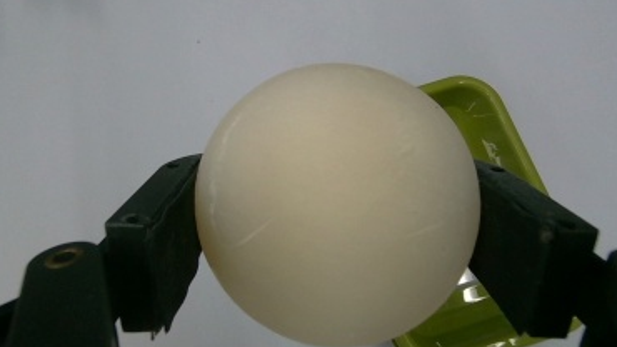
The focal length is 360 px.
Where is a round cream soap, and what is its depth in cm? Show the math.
Location: (339, 197)
Endpoints: (195, 205), (479, 205)
Size in the image = 479 − 195 = 284 px
Actual size ≈ 6.3 cm
Distance = focal length × actual size ÷ size in the image = 360 × 6.3 ÷ 284 = 8.0 cm
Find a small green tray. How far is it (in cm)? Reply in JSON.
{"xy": [469, 326], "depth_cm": 16.5}
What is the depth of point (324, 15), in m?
0.247
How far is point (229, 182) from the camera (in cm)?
7.9
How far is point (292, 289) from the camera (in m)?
0.076
